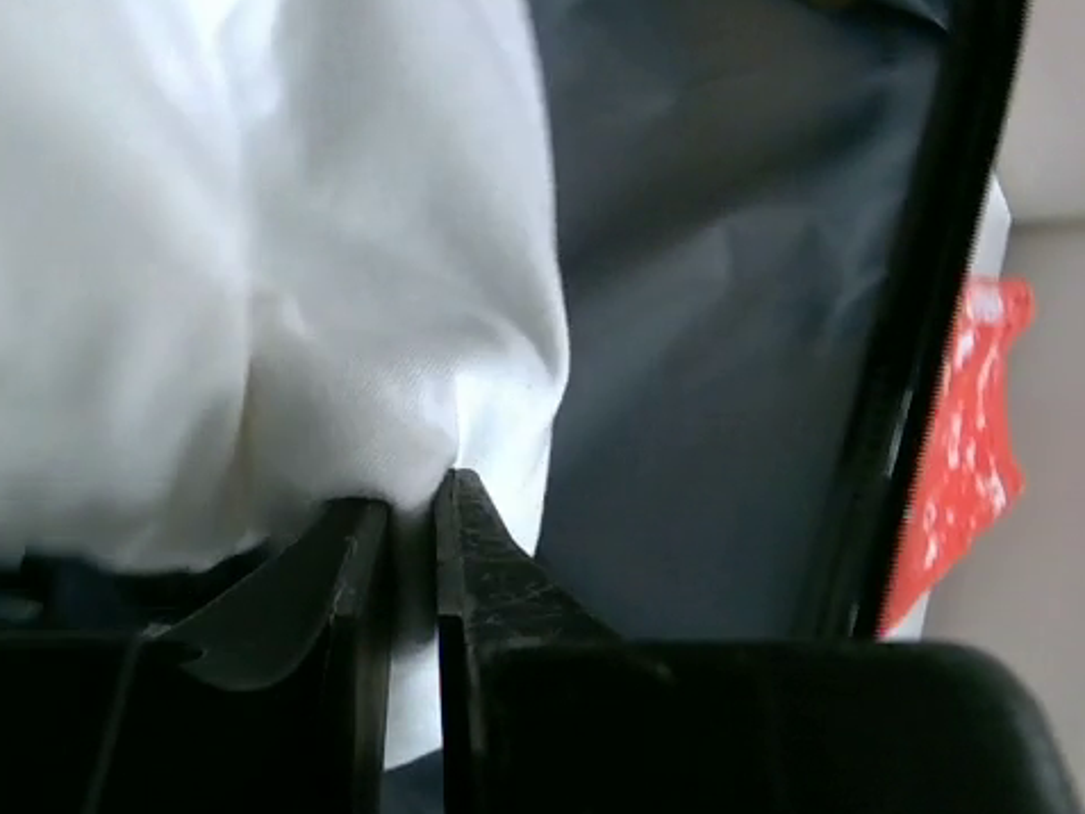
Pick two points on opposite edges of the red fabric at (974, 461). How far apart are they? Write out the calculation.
Real size ≈ 23.6 cm
Edge pixels: (948, 571), (1019, 279)
Size in the image = √((1019 - 948)² + (571 - 279)²) = 301 px
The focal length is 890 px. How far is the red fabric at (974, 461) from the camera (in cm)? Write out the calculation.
Distance = focal length × real size / size in the image = 890 × 23.6 / 301 = 69.8 cm
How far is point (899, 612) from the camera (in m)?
0.608
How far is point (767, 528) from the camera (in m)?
0.281
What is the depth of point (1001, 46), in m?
0.298
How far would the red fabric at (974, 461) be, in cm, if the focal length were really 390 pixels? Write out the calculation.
Distance = focal length × real size / size in the image = 390 × 23.6 / 301 = 30.6 cm
